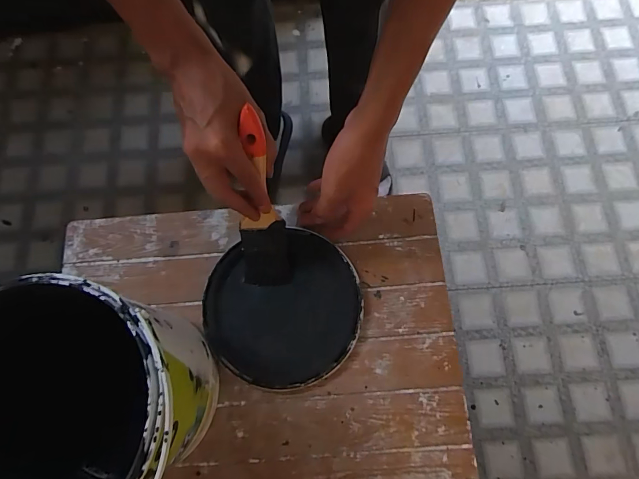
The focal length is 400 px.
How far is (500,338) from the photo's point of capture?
2.931 ft

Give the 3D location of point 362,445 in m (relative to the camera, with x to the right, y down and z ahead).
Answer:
(0.045, 0.216, 0.416)

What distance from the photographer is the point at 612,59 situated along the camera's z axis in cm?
110.1

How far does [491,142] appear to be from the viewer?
3.381 ft

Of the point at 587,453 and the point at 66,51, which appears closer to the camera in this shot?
the point at 587,453

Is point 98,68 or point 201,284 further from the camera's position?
point 98,68

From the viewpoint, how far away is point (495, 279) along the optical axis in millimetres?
936

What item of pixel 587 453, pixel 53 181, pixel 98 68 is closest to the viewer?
pixel 587 453

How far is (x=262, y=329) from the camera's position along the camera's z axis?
449mm

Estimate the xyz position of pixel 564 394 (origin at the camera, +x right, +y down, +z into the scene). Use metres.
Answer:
(0.525, 0.332, 0.862)

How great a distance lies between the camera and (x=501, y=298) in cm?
91.9

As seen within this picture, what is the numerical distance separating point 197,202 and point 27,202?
43.1cm

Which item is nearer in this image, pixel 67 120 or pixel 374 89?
pixel 374 89

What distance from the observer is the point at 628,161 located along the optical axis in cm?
102.0

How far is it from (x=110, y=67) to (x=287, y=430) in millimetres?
1138

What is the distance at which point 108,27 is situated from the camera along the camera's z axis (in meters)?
1.159

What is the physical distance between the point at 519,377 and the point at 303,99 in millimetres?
853

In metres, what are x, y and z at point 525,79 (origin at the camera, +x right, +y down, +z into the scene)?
(0.558, -0.434, 1.088)

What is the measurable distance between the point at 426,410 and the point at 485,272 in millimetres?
594

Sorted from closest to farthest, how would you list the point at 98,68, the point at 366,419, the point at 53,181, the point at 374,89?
the point at 374,89, the point at 366,419, the point at 53,181, the point at 98,68

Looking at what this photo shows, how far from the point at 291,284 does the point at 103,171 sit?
0.799 metres

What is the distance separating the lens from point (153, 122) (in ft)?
3.444

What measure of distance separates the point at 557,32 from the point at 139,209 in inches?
48.86
